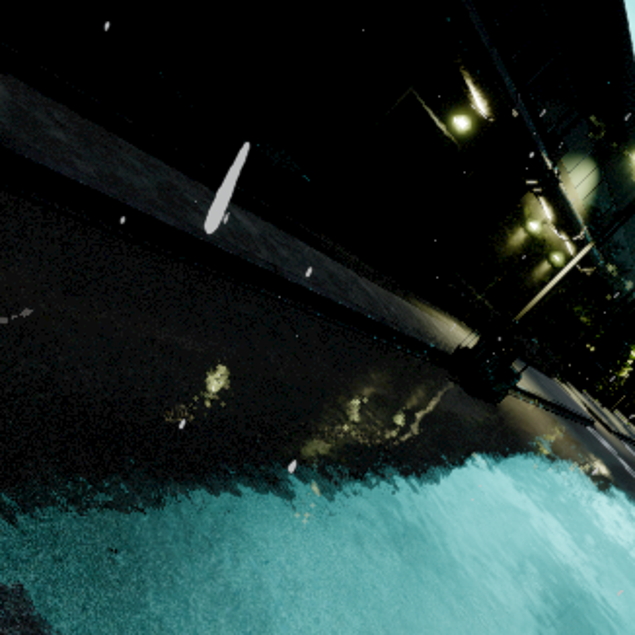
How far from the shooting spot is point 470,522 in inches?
370

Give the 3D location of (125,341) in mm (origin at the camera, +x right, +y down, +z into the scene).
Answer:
(-1761, 188, 6248)

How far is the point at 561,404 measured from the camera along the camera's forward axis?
31.3m

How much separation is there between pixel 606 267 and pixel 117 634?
33.4 metres

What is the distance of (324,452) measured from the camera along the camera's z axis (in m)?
7.59

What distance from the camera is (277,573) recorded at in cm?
533

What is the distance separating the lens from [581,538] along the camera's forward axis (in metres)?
13.7

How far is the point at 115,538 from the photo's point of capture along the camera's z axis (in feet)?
14.5

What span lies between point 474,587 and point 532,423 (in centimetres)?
1439

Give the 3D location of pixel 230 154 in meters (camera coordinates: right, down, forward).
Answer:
(-1.79, -3.48, 13.19)

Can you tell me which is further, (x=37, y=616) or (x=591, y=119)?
(x=591, y=119)

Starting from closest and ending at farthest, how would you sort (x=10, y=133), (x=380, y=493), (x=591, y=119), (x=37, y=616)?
(x=37, y=616), (x=10, y=133), (x=380, y=493), (x=591, y=119)

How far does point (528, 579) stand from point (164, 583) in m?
6.74

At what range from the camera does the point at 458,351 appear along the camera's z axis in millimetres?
17130

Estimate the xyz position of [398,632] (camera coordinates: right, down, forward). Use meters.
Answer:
(0.77, 2.75, 5.95)

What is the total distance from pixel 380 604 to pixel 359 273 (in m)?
11.4

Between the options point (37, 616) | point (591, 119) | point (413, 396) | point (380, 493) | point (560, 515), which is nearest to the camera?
point (37, 616)

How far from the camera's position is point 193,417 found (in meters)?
6.13

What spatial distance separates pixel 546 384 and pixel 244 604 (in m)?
31.6

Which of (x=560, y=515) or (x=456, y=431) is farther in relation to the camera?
(x=560, y=515)

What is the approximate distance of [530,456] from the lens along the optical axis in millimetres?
16470

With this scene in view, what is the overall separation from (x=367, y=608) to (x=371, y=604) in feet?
0.33

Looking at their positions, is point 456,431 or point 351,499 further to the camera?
point 456,431
